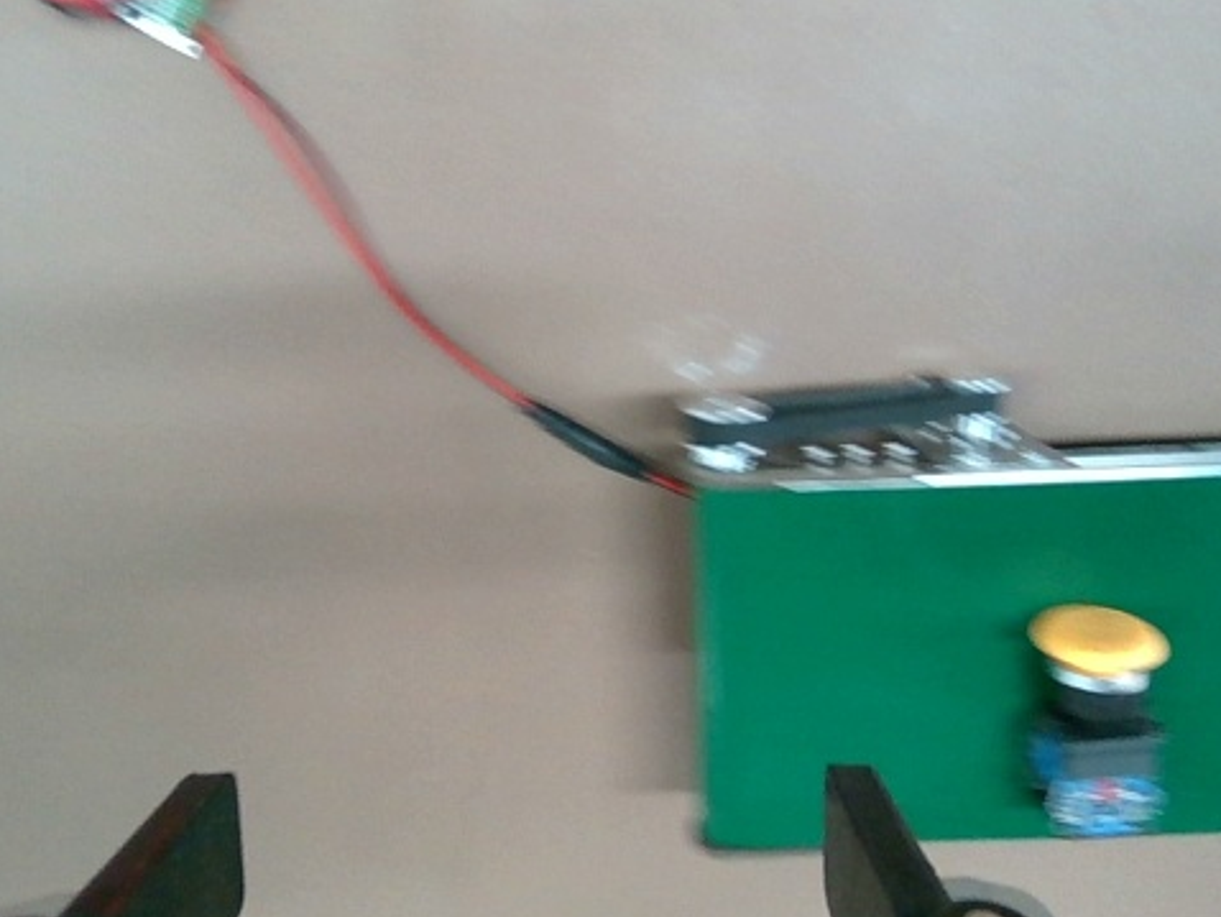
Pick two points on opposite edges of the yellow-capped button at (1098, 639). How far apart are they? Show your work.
Actual size ≈ 2.4 cm
Endpoints: (1093, 675), (1103, 610)
Apparent size = √((1103 - 1093)² + (675 - 610)²) = 66 px
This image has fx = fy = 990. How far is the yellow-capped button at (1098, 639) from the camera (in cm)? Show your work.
Depth = focal length · actual size / apparent size = 990 · 2.4 / 66 = 36.0 cm
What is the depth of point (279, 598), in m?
0.434
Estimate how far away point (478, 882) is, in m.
0.471
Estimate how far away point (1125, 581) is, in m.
0.356
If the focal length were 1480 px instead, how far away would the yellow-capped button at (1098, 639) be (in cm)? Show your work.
Depth = focal length · actual size / apparent size = 1480 · 2.4 / 66 = 53.8 cm
